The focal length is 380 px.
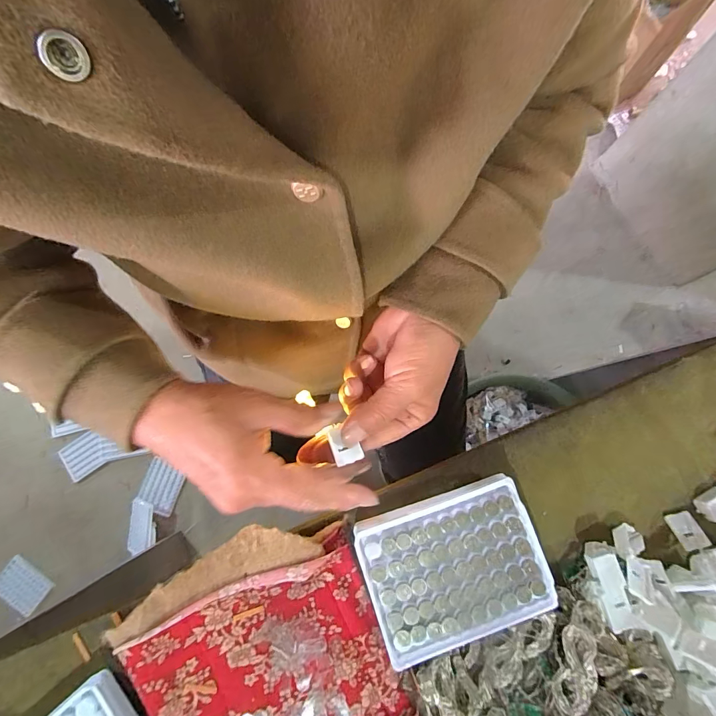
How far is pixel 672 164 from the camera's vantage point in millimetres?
915

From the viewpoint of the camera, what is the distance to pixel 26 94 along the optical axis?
0.10m

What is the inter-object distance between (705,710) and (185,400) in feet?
1.31

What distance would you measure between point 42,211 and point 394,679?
0.34 metres

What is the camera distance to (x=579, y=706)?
0.25 m

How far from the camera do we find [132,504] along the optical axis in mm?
934

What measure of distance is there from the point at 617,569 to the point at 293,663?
0.799 feet

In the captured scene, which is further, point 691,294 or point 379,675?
point 691,294

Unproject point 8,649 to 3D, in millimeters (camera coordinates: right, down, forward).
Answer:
(-428, 358, 461)

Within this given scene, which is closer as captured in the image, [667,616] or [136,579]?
[667,616]

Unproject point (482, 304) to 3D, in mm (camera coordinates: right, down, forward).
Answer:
(87, -37, 263)

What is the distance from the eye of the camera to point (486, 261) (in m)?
0.26

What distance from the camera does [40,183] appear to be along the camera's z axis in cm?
15.0

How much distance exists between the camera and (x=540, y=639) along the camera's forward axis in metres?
0.26

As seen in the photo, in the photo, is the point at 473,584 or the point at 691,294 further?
the point at 691,294

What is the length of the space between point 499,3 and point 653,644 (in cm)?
41.1

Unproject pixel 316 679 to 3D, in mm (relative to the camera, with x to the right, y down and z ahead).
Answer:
(-29, 228, 267)

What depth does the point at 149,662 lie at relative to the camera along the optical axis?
262 millimetres

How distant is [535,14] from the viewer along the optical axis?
6.59 inches

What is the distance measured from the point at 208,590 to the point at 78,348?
19.2 centimetres

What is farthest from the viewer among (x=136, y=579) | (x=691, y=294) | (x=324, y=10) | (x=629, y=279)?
(x=629, y=279)

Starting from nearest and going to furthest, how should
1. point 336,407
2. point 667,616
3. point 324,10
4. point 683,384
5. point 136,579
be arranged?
point 324,10, point 336,407, point 667,616, point 683,384, point 136,579

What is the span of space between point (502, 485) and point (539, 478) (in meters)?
0.05
